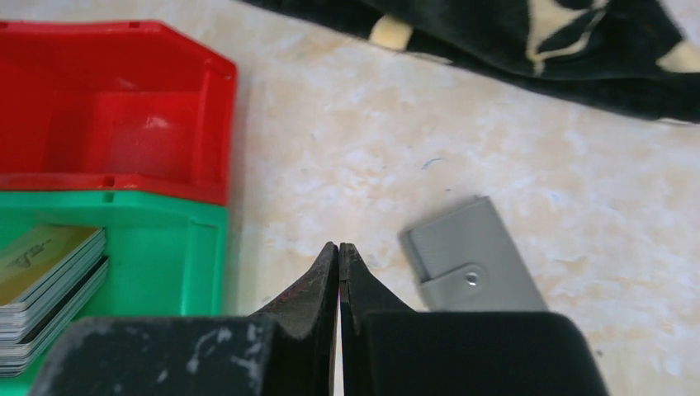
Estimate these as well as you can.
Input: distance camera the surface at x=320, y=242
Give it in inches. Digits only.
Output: 11.4
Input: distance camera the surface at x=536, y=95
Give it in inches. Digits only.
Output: 12.6
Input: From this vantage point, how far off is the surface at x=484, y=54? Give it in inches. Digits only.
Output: 11.8
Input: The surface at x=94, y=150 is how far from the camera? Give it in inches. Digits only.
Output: 11.8
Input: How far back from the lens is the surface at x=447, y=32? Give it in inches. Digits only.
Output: 11.7
